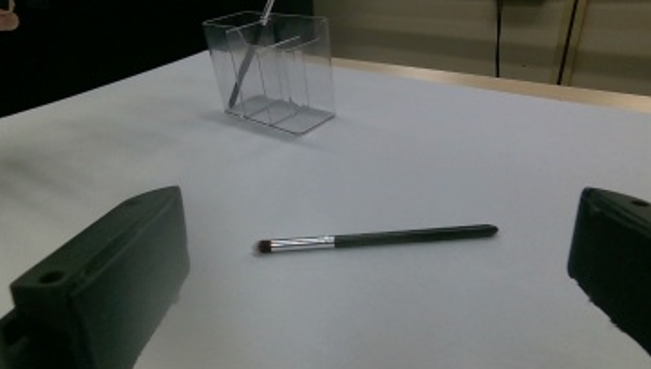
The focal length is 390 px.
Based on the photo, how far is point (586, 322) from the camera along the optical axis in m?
0.185

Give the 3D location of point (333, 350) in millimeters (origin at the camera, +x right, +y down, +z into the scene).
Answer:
(4, 79, 190)

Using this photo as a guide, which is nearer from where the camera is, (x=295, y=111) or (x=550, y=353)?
(x=550, y=353)

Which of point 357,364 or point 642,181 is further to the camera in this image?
point 642,181

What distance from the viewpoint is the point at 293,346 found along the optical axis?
19.4cm

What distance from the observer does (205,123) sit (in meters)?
0.434

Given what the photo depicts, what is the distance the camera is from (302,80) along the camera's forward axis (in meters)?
0.367

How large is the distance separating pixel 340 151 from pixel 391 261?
14.5cm

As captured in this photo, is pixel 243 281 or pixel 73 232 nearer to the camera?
pixel 243 281

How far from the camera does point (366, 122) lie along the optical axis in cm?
39.9

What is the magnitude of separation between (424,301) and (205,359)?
11.3 centimetres

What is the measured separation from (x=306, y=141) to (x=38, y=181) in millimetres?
244

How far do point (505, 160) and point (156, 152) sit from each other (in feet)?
1.046

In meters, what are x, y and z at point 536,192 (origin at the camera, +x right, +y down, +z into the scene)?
(0.149, 0.006, 0.272)

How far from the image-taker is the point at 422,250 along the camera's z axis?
23.8 cm

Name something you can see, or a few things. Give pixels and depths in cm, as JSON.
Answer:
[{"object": "brush", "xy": [378, 237], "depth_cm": 24.6}]

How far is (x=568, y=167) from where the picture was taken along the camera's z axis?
294 millimetres

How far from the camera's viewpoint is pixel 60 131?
18.05 inches
